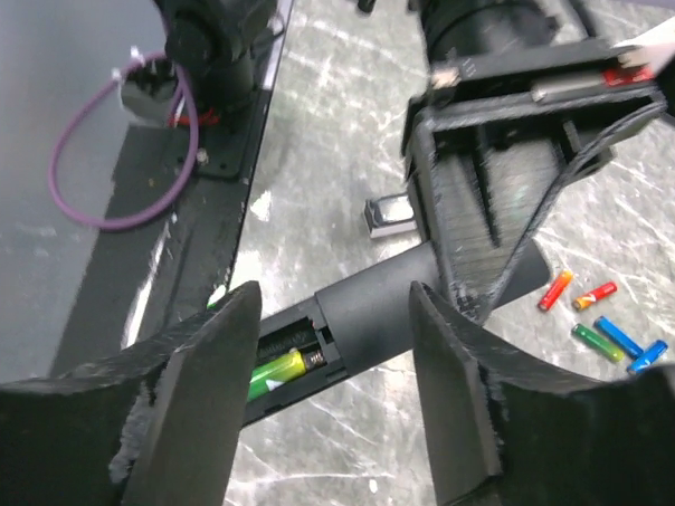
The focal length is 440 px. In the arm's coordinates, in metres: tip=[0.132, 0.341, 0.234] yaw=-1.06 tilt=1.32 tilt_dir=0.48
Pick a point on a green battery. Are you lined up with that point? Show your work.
Green battery: pixel (595, 341)
Going straight down, the gripper lands at: (329, 319)
Gap right in the picture ≈ 0.235 m
Gap up in the picture ≈ 0.035 m, ignoring height (the point only appears below the landing spot because of the viewpoint)
Picture right, in the arm's axes = (cos(yaw), sin(yaw)) = (cos(-1.06), sin(-1.06)) = (0.489, -0.872)
Picture up, in the arm's axes = (-sin(yaw), cos(yaw)) = (0.872, 0.489)
Move = gap right × picture right + gap up × picture up = 0.235 × (0.489, -0.872) + 0.035 × (0.872, 0.489) = (0.145, -0.188) m
Target = tip + move = (0.132, 0.341) + (0.145, -0.188) = (0.277, 0.153) m
Distance to move = √(0.145² + (-0.188)²) = 0.237 m
Lined up (within 0.02 m)? 0.237 ≥ 0.02, so no
